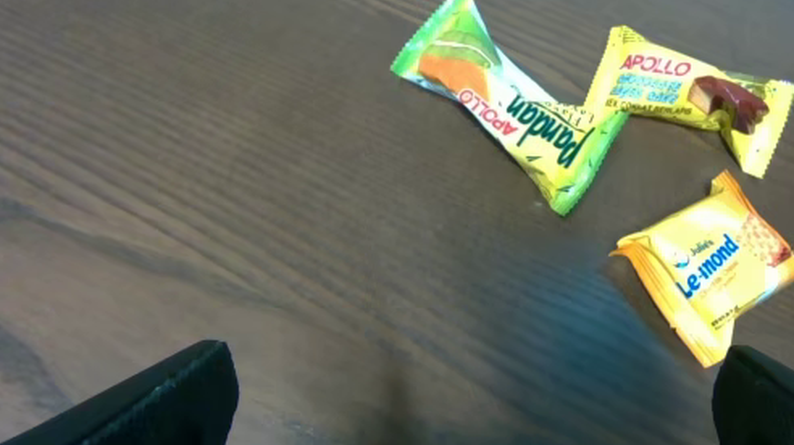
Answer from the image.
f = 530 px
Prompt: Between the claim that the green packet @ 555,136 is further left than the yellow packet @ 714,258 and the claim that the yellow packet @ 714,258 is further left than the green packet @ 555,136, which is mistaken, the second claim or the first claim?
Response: The second claim

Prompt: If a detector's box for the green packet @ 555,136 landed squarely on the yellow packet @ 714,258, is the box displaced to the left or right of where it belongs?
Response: Right

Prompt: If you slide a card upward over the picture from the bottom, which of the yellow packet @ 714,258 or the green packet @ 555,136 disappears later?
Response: The green packet

